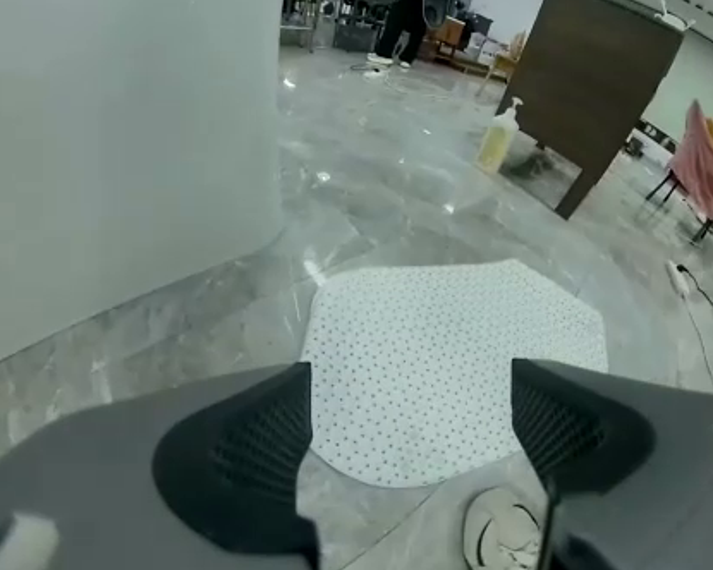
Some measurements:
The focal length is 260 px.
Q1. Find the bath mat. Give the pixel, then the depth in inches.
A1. [437, 363], 16.5 inches

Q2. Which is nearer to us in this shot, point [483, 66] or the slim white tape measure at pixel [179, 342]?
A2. not in the image

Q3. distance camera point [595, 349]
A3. 17.0 inches

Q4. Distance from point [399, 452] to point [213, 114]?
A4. 20.5 inches

